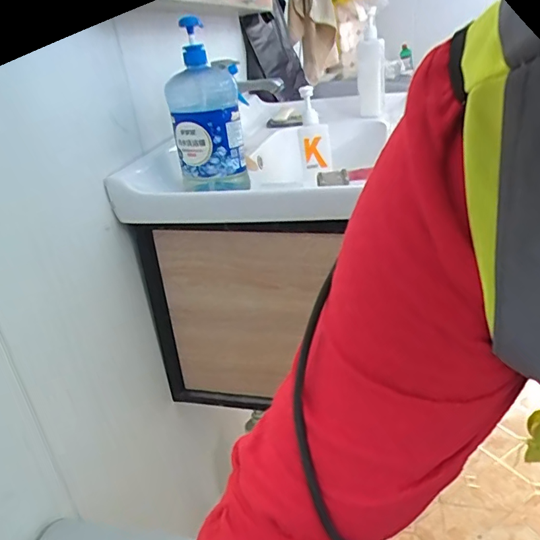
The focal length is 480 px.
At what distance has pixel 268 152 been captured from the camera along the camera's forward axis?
1.212 meters

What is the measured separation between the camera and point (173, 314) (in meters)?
0.882

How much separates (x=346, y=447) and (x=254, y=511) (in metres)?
0.071

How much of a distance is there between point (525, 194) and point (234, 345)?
0.756m

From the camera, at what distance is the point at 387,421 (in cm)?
22.1

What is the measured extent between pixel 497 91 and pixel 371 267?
81 mm

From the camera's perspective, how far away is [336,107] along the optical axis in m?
1.441

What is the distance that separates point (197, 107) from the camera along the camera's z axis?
801 mm

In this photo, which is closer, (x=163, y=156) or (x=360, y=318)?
(x=360, y=318)

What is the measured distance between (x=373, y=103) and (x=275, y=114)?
36.3 centimetres

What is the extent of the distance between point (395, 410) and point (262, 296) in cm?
60.7

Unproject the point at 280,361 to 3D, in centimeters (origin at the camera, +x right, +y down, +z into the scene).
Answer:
(1.8, 16.6, 86.9)

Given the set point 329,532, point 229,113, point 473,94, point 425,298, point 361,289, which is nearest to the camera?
point 473,94

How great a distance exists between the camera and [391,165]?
0.205 m

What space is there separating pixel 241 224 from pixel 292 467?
501 mm

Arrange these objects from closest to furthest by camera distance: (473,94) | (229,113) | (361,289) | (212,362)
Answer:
(473,94), (361,289), (229,113), (212,362)

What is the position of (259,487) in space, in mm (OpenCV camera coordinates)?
(-6, 119, 262)

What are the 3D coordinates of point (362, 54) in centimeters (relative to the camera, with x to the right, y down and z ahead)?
(25.3, -59.2, 131.8)

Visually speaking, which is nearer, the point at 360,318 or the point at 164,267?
the point at 360,318

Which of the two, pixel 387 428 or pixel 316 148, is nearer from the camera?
pixel 387 428

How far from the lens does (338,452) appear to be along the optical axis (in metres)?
0.233

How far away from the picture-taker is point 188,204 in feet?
2.271

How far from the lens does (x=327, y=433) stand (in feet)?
0.774
